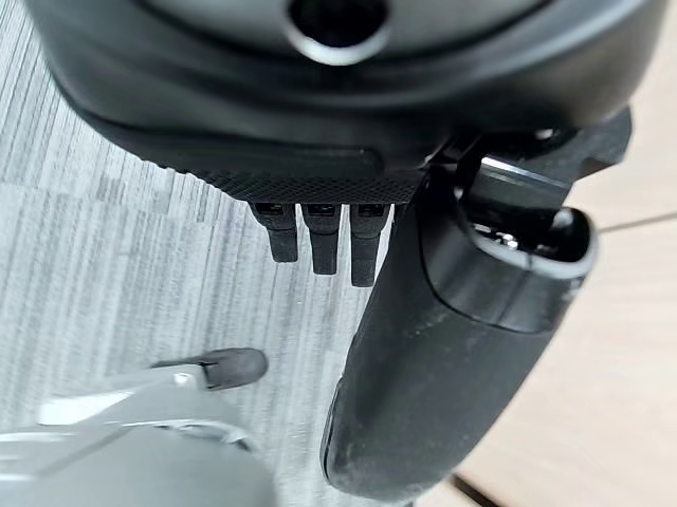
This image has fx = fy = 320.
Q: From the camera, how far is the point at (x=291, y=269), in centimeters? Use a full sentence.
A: The distance from the camera to the point at (x=291, y=269) comes out to 61.7 centimetres.
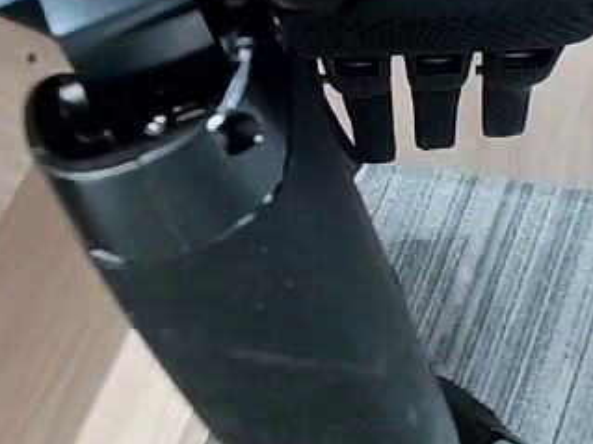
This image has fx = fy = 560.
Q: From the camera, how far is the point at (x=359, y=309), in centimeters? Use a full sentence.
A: The distance from the camera to the point at (x=359, y=309) comes out to 8.8 centimetres.
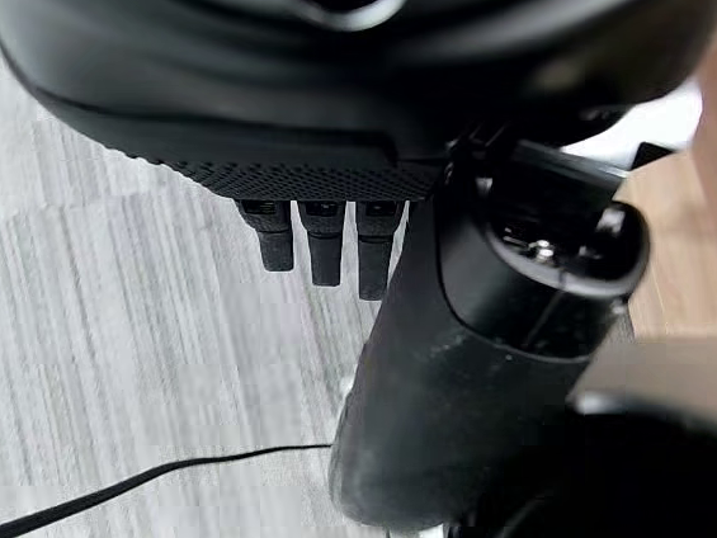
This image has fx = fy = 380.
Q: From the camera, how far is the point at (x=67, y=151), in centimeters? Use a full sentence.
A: The distance from the camera to the point at (x=67, y=151) comes out to 63.5 centimetres.
